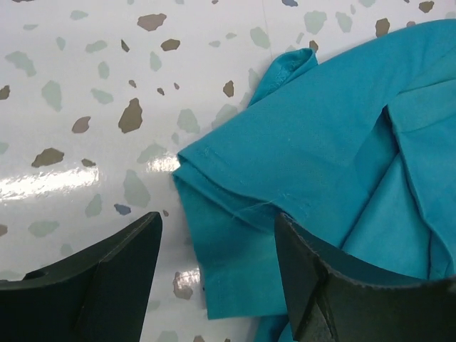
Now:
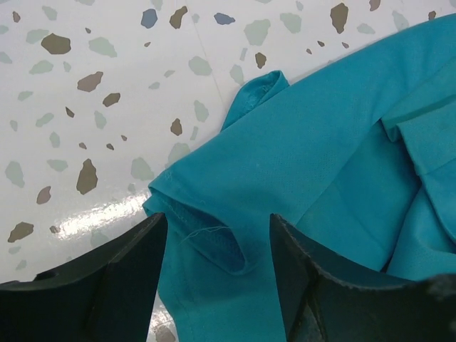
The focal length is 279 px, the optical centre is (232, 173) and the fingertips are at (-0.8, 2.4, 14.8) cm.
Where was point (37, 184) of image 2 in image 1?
[76, 111]
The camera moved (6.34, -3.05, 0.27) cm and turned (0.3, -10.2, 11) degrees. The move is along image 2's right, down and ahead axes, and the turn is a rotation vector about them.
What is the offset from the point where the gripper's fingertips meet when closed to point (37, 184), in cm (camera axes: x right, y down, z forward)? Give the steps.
In image 1: (76, 111)
Lens distortion: small
Corrected for the turn = (76, 111) rotated by (-0.3, 10.2, -11) degrees = (128, 141)
Disparity in x = 128 - 37 = 91 px
Pixels from centre = 128 - 232 = -104 px
Depth = (focal length * move right - pixels from centre * move ahead) / disparity = (279 * 6.34 - (-104) * 0.27) / 91 = (1768.86 - (-28.08)) / 91 = 1796.94 / 91 = 19.7 cm
Right of the camera ~ -14.0 cm
Down from the camera ~ 0.8 cm
Offset = (right, down, depth) - fingertips = (-14.0, 0.8, 19.7) - (-0.8, 2.4, 14.8) = (-13.2, -1.6, 4.9) cm
Between the fingers? no
